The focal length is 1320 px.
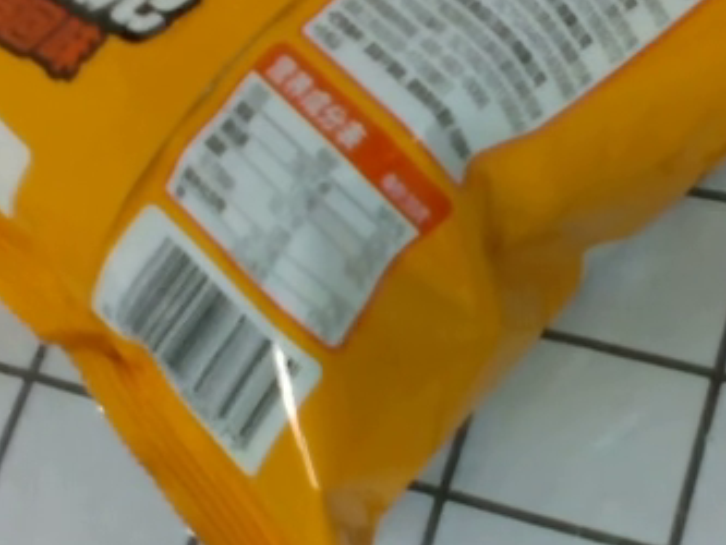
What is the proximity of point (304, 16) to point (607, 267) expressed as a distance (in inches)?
3.62

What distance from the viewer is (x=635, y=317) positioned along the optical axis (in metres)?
0.27

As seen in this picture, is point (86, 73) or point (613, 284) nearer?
point (86, 73)

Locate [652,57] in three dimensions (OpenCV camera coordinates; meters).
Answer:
(0.048, -0.036, 0.222)

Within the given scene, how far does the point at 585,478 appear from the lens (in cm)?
26.2

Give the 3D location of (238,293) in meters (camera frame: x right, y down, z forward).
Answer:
(-0.020, 0.003, 0.216)

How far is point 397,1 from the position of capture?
0.724ft

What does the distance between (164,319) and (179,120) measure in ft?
0.11

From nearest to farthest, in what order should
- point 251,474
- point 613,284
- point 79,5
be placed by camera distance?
point 251,474 → point 79,5 → point 613,284

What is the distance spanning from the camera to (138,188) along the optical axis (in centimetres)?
22.6

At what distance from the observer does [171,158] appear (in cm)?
22.4

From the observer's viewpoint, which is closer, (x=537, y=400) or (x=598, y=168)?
(x=598, y=168)

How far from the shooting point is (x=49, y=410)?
0.29 meters

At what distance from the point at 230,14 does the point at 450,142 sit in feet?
0.15

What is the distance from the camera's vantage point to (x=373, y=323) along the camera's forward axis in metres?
0.22

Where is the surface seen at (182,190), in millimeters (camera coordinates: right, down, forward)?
(-30, -13, 222)

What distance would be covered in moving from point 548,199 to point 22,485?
13.2cm

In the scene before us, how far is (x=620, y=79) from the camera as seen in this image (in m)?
0.22

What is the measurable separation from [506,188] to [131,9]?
2.85 inches

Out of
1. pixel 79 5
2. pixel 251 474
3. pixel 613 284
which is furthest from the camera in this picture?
pixel 613 284

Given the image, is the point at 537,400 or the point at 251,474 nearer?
the point at 251,474

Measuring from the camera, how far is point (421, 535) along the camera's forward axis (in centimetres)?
26.3

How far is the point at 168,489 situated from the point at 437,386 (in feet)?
0.16
